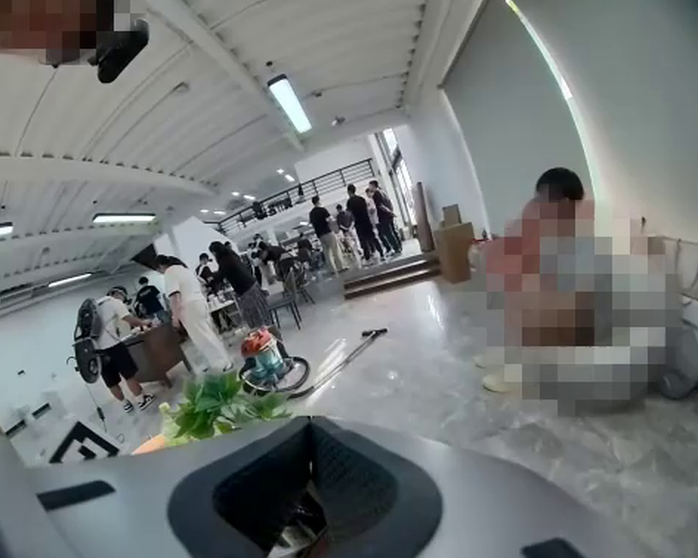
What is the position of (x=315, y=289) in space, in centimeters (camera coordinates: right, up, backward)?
(-63.1, -19.4, -425.5)

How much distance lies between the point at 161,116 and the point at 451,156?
353.2cm

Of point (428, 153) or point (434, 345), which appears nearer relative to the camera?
point (434, 345)

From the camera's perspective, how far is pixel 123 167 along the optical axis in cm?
182.7

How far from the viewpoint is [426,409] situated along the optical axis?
1071 millimetres

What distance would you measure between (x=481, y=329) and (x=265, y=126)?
3.510 metres

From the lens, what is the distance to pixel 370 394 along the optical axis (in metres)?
1.311

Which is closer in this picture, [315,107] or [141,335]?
[141,335]

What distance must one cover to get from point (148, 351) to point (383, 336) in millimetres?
2634

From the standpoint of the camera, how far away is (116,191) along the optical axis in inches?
84.81

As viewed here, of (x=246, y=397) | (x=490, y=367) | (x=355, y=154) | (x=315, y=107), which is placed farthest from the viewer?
(x=355, y=154)

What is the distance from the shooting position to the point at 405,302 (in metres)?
2.760

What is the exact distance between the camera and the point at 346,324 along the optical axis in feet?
8.451

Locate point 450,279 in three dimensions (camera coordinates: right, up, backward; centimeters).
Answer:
(134.6, 1.7, -293.7)

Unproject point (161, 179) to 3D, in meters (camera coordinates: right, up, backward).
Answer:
(-2.651, 1.562, -2.497)

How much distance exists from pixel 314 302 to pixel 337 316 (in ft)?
3.885

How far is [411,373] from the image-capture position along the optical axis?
1405mm

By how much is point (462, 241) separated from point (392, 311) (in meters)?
1.257

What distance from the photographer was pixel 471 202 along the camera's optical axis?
9.476ft

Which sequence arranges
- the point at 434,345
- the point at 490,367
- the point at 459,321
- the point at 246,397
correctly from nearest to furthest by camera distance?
the point at 246,397, the point at 490,367, the point at 434,345, the point at 459,321

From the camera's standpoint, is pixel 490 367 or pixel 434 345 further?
pixel 434 345

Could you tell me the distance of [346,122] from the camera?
3523 millimetres

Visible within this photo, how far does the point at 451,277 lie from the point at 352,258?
2262 mm
